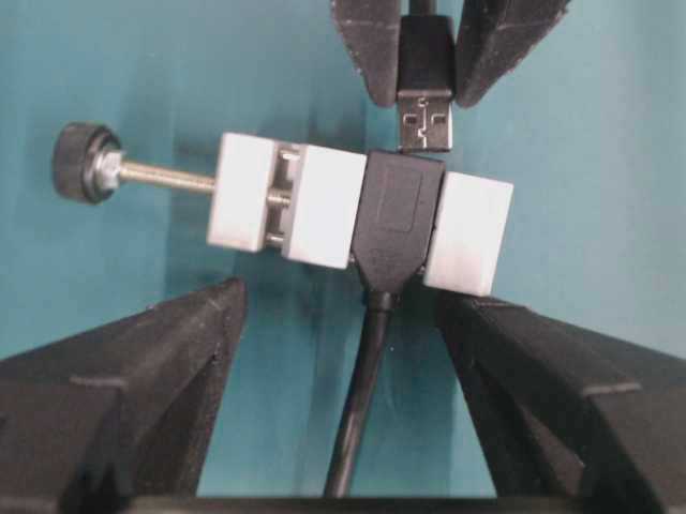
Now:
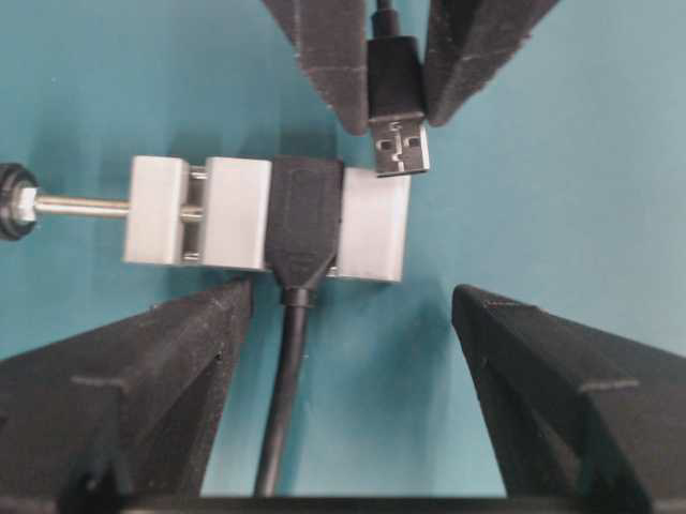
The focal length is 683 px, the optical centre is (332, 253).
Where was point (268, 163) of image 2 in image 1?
[363, 157]
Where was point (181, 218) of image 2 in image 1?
[267, 202]
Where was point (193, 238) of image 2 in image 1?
[275, 222]
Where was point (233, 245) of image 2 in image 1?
[319, 238]
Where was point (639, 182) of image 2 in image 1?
out of view
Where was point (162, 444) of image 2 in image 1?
on the gripper
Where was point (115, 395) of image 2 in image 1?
on the gripper
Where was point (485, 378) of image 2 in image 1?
on the gripper
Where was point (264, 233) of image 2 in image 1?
[353, 229]
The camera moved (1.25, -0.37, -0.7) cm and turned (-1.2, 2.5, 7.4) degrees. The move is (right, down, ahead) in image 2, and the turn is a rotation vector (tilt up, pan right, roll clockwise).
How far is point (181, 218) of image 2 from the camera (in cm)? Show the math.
Same point in image 1: (267, 202)
Lens distortion: small
Corrected for the turn = (267, 202) rotated by (1.2, -2.5, -7.4) degrees = (230, 198)
Disparity in x = 230 - 181 = 49 px
Pixels from centre = 230 - 332 = -102 px
Depth = (focal length * move right - pixels from centre * move ahead) / disparity = (683 * 1.25 - (-102) * (-0.7)) / 49 = (853.75 - 71.4) / 49 = 782.35 / 49 = 16.0 cm
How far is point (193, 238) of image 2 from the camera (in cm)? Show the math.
Same point in image 1: (275, 222)
Lens distortion: small
Corrected for the turn = (275, 222) rotated by (1.2, -2.5, -7.4) degrees = (240, 217)
Disparity in x = 240 - 193 = 47 px
Pixels from centre = 240 - 332 = -92 px
Depth = (focal length * move right - pixels from centre * move ahead) / disparity = (683 * 1.25 - (-92) * (-0.7)) / 47 = (853.75 - 64.4) / 47 = 789.35 / 47 = 16.8 cm
